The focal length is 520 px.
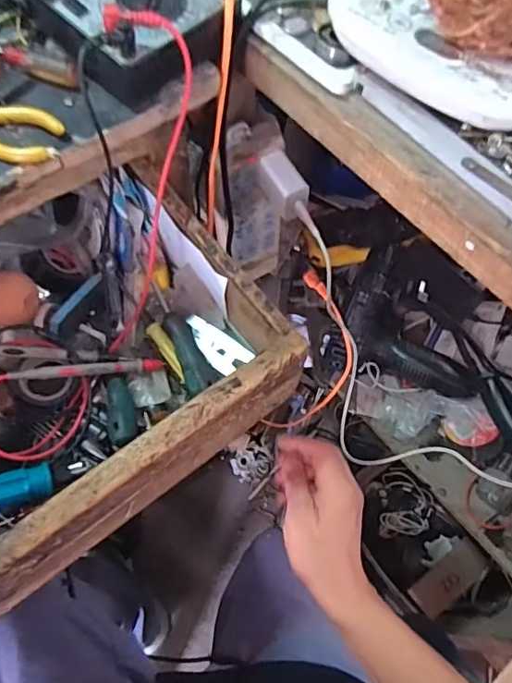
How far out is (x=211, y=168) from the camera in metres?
0.46

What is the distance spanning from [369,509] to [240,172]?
0.58 m

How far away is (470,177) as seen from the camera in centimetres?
33.5

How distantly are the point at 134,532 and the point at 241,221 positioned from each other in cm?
47.8

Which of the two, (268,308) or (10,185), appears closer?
(10,185)

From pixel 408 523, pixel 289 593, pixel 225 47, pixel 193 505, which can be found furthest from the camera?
pixel 193 505

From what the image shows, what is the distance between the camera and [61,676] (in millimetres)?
479

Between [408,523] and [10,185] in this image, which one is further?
[408,523]

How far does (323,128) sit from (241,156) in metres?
0.14

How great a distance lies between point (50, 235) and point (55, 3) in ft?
0.64

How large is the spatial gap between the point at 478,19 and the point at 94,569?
0.84 meters

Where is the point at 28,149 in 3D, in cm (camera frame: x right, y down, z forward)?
(-14.9, -12.5, 35.2)

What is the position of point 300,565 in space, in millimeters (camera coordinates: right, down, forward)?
(37, 185, 417)

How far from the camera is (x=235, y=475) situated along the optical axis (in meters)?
1.07

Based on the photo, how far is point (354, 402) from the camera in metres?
0.69

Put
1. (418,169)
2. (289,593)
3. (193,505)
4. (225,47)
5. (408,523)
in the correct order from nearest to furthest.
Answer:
(418,169) → (225,47) → (289,593) → (408,523) → (193,505)

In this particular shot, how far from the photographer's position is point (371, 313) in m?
0.68

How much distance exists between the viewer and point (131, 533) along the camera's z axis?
0.75 metres

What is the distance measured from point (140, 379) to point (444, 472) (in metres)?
0.41

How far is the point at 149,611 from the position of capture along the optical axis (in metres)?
0.85

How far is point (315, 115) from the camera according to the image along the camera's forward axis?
0.39m

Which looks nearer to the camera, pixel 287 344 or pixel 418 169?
pixel 418 169

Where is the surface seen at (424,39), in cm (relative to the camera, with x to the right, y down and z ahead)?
(10.8, -19.2, 34.7)
